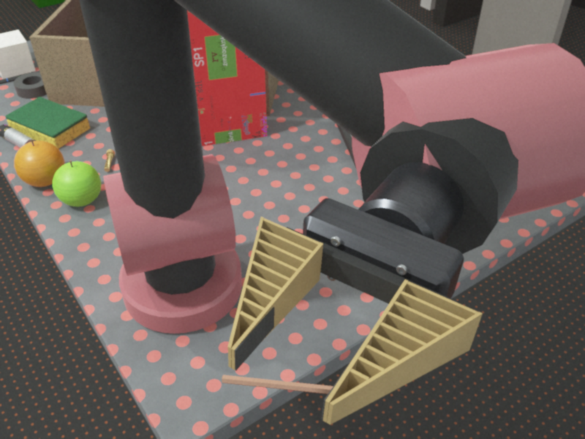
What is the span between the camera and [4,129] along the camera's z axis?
94.0 cm

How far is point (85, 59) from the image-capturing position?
97.3cm

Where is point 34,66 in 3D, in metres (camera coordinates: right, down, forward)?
(-0.484, -0.286, 1.137)

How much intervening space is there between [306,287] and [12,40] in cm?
101.5

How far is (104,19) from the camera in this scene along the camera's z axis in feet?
1.464

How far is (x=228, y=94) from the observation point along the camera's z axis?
89.3cm

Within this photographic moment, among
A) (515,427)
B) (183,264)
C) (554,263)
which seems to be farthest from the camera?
(554,263)

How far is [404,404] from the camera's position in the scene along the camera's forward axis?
1628 mm

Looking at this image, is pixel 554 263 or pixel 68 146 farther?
pixel 554 263

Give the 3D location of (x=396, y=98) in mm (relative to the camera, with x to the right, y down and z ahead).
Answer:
(58, -67, 337)

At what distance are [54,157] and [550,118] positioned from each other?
690 mm

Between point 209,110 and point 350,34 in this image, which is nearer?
point 350,34

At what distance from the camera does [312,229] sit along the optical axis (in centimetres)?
29.2

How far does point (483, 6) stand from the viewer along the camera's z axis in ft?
9.614

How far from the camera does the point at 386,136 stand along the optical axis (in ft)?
1.079

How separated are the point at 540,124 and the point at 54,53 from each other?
848mm

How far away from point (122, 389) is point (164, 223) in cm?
122.1

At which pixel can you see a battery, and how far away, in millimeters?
(14, 136), 927 millimeters
